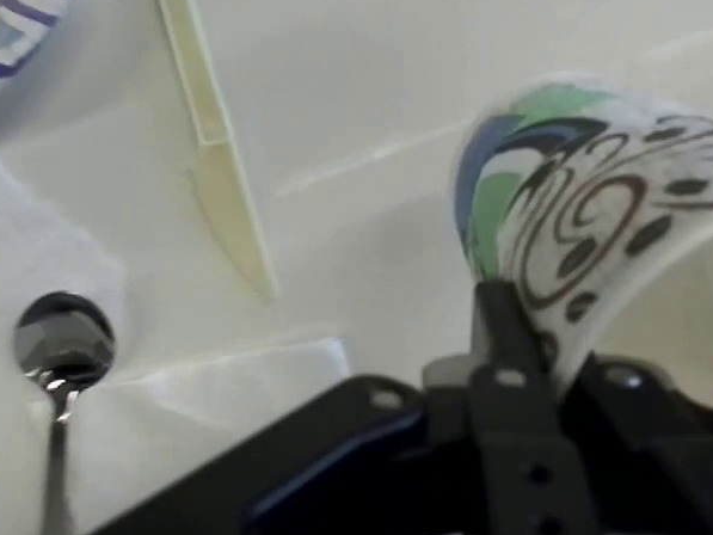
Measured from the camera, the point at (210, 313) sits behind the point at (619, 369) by 0.20 m.
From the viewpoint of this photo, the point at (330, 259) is 0.33 m away.
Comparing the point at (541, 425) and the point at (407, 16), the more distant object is the point at (407, 16).
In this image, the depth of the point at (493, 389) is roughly 0.12 m.
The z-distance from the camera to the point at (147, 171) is 0.30 m.
